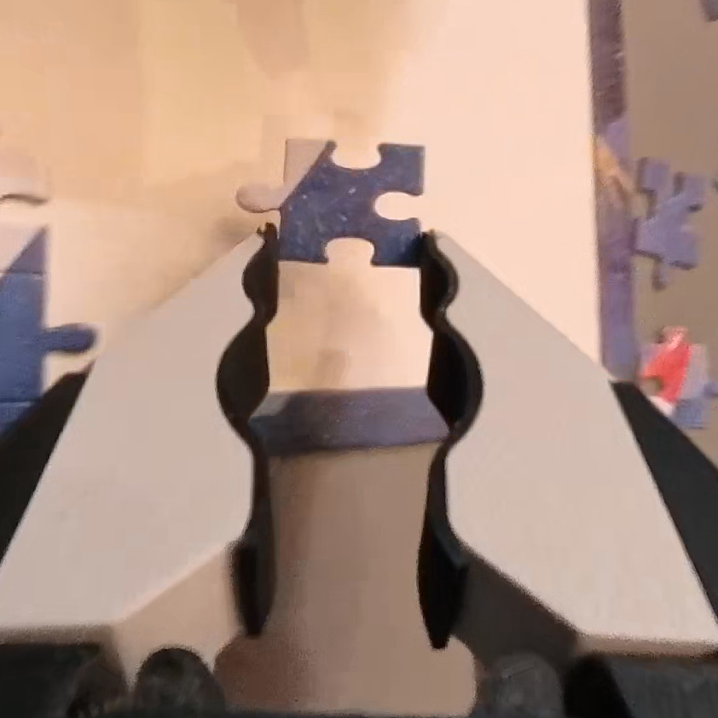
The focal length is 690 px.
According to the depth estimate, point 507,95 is 8 in from the camera.
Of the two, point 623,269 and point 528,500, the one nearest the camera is point 528,500.
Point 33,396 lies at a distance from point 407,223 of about 3 in.
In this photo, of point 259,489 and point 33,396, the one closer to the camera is point 259,489.
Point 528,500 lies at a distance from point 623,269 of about 6 in.
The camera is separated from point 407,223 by 6 in.
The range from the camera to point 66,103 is 6 in.
